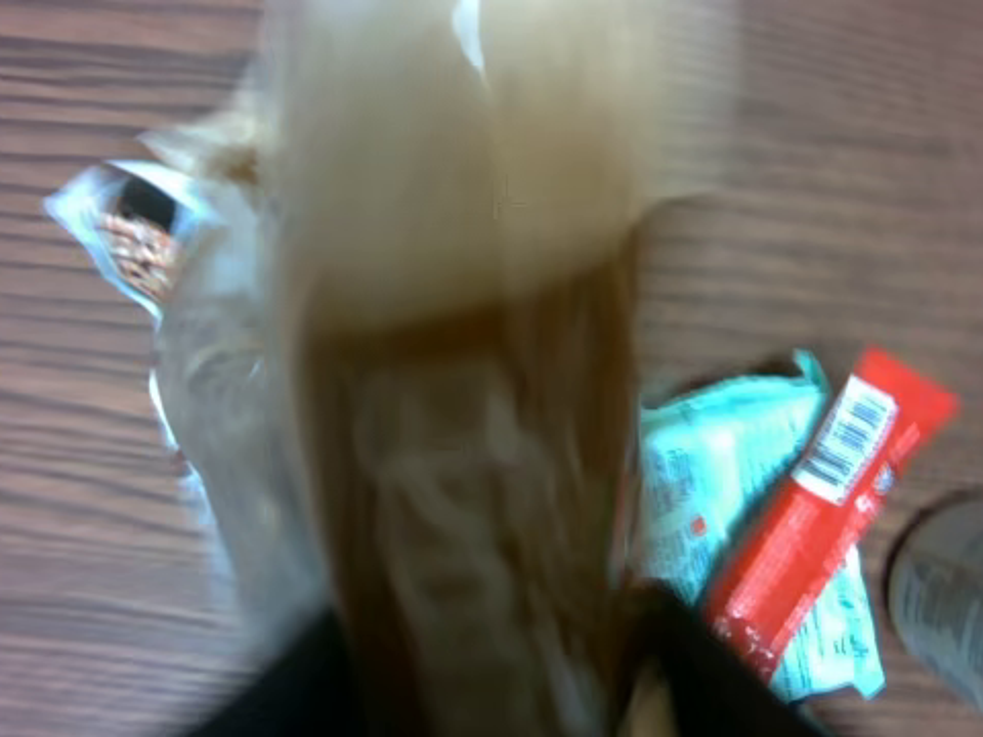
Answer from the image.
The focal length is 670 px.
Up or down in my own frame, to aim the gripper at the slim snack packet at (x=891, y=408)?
down
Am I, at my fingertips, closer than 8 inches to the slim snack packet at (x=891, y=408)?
yes
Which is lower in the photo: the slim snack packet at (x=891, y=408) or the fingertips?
the fingertips
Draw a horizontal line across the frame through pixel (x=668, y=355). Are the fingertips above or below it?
below
